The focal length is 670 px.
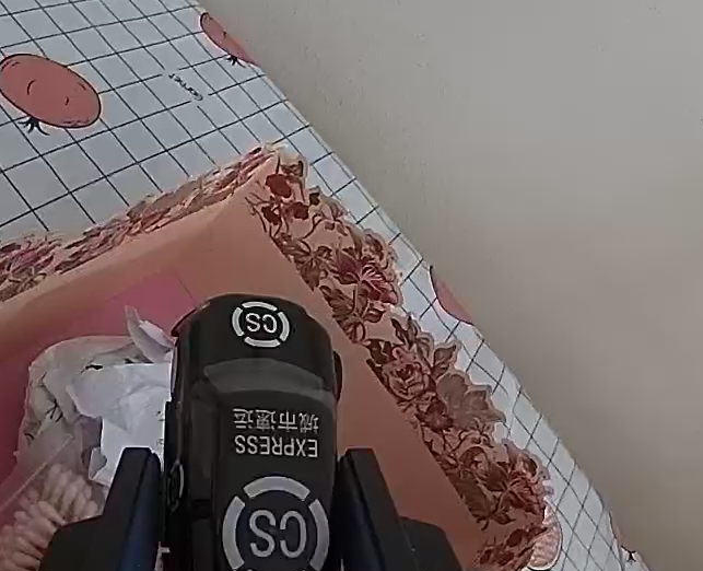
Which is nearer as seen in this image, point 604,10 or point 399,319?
point 399,319

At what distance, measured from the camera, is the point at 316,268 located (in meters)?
0.335

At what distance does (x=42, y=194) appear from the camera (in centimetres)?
34.6

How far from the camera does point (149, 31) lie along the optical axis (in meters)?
0.486

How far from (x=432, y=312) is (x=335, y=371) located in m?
0.420

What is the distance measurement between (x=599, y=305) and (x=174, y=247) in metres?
0.406

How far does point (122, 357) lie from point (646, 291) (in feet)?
1.538

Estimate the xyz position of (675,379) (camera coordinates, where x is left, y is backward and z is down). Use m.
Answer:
(-0.309, -0.580, 0.085)

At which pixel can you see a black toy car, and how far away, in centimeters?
(257, 486), 10.4 centimeters

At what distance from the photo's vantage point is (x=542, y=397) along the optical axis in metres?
0.647

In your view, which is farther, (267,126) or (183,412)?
(267,126)

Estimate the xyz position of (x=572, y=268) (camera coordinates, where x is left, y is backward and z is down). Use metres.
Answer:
(-0.200, -0.585, -0.015)

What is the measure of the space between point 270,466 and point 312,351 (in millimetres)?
28

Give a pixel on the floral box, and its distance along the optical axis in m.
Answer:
(355, 289), 0.329 m

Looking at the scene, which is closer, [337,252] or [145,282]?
[337,252]

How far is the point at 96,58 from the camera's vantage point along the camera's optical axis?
432 millimetres

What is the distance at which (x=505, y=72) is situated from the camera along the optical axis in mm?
539

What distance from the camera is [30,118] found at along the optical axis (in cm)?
36.6

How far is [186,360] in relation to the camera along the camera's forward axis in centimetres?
12.2
